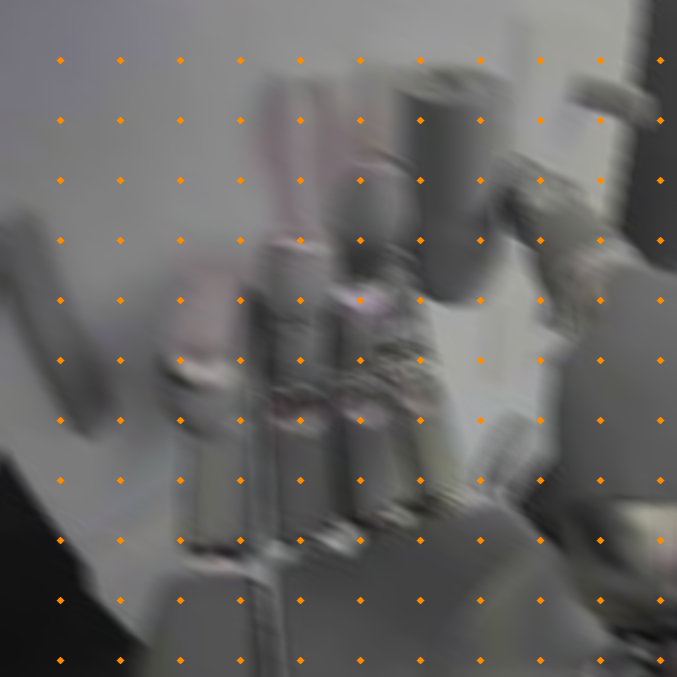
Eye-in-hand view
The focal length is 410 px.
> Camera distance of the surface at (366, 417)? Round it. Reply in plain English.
From the lens, the surface at (366, 417) is about 11 cm away.
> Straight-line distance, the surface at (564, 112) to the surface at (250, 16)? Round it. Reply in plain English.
Measured point to point, the surface at (564, 112) and the surface at (250, 16) are 18 cm apart.
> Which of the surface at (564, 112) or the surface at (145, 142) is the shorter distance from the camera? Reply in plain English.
Of the surface at (564, 112) and the surface at (145, 142), nearest the camera position is the surface at (145, 142).
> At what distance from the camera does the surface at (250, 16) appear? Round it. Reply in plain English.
The distance between the lens and the surface at (250, 16) is 11 cm.
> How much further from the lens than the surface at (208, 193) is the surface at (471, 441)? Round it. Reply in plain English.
Measured from the camera, the surface at (471, 441) sits behind the surface at (208, 193) by 15 cm.
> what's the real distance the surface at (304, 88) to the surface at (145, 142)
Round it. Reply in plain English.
Going straight from the surface at (304, 88) to the surface at (145, 142) covers 5 cm.
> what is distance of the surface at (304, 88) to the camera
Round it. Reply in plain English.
The depth of the surface at (304, 88) is 12 cm.
